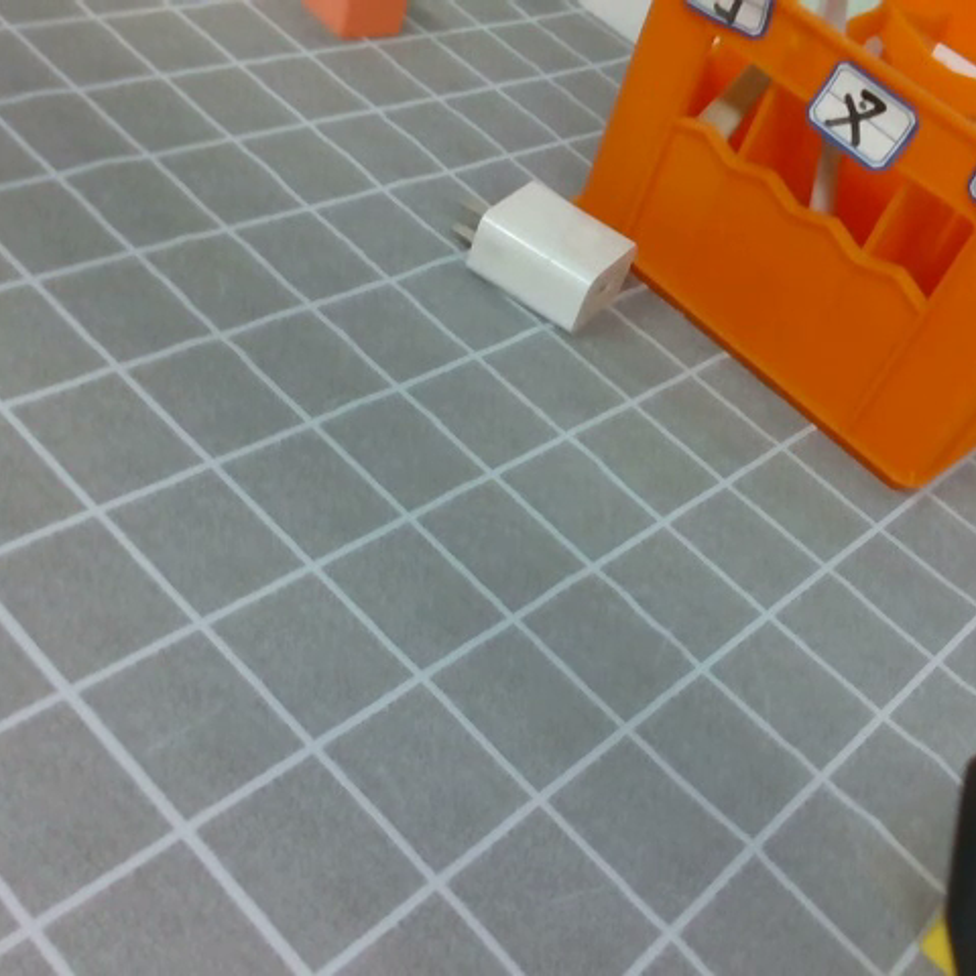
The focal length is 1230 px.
I need the width of the white charger at x=541, y=249.
=> 6.0cm
What's the distance from my viewpoint to the white charger at x=541, y=249?
=> 47.2cm
